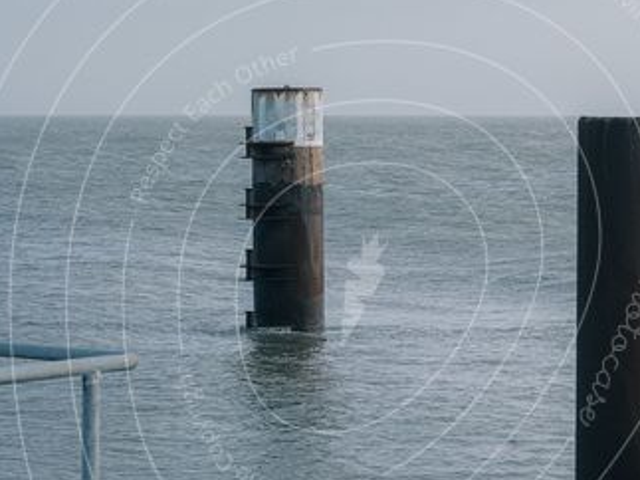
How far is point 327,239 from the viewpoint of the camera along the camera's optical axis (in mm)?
44999

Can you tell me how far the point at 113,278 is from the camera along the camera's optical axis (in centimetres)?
3511

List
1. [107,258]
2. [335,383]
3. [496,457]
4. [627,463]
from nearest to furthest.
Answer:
[627,463]
[496,457]
[335,383]
[107,258]

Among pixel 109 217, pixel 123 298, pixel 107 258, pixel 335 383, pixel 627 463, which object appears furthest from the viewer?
pixel 109 217

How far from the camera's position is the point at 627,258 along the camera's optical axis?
9.31 meters

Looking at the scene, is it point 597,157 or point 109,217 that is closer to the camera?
point 597,157

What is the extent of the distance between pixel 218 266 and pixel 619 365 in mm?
27963

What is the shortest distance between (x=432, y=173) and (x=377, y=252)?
3747 centimetres

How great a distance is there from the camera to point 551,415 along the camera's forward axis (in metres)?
19.0

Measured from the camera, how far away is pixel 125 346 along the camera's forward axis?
25.9 meters

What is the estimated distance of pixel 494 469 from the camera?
52.8 ft

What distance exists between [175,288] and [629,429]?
2398 centimetres

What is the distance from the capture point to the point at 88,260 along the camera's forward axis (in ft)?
127

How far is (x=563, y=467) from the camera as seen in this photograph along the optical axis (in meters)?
16.2

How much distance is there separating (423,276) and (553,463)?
62.2ft

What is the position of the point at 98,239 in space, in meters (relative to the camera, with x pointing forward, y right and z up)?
(44.56, -4.66, 0.02)

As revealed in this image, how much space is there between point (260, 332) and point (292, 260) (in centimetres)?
102

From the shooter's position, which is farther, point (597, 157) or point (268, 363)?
point (268, 363)

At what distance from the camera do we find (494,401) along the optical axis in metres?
19.9

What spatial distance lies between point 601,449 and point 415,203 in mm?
46966

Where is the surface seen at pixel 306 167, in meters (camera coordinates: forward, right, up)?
(23.67, -0.15, 0.81)

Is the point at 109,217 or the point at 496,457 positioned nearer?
the point at 496,457

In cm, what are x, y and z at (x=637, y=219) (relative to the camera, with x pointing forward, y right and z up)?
(936, 140, 9)
